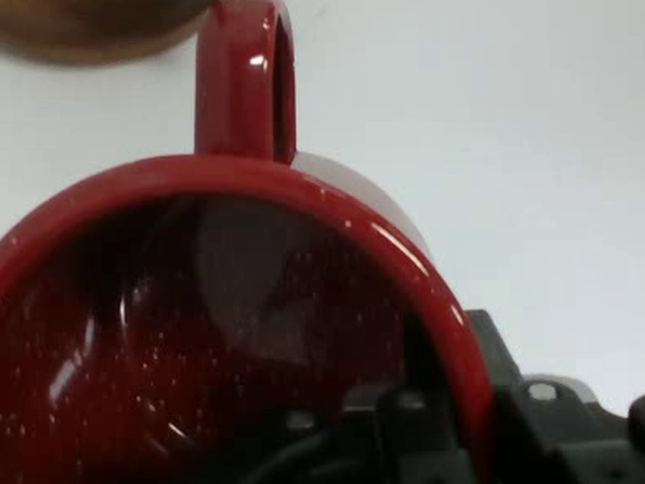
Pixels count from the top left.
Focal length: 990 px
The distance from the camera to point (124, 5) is 16.6 in.
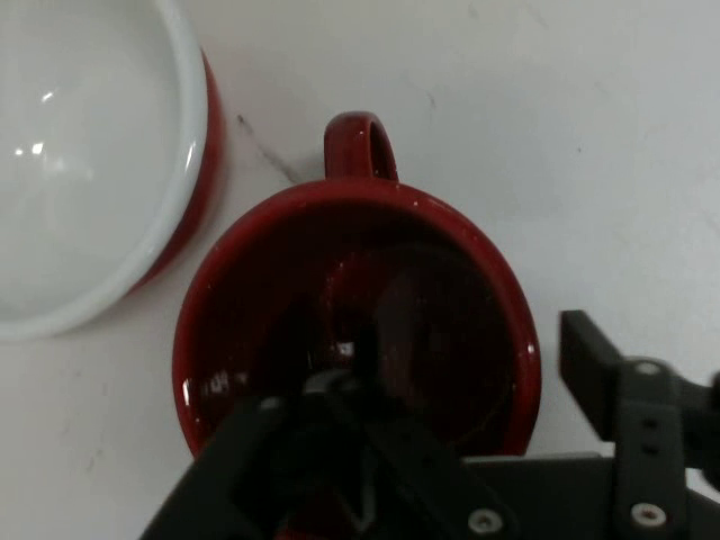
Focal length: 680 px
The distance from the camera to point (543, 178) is 10.3 in.
